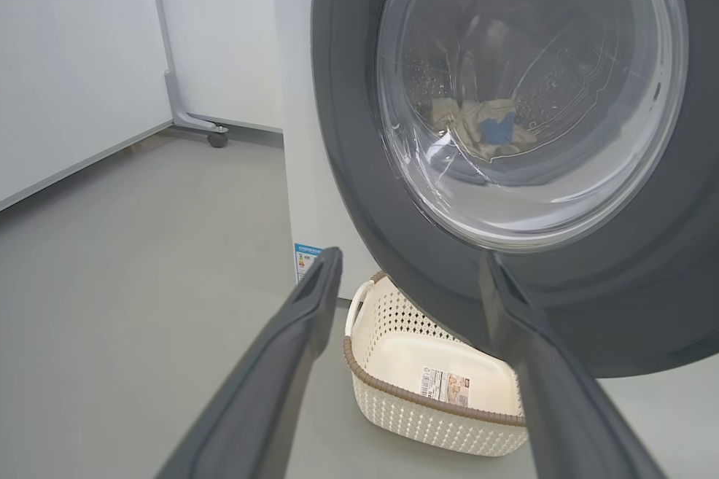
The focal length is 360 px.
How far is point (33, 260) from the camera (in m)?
0.72
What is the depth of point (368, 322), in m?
0.57
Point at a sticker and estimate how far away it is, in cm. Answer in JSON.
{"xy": [443, 386], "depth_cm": 56.5}
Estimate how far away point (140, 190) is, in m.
0.97
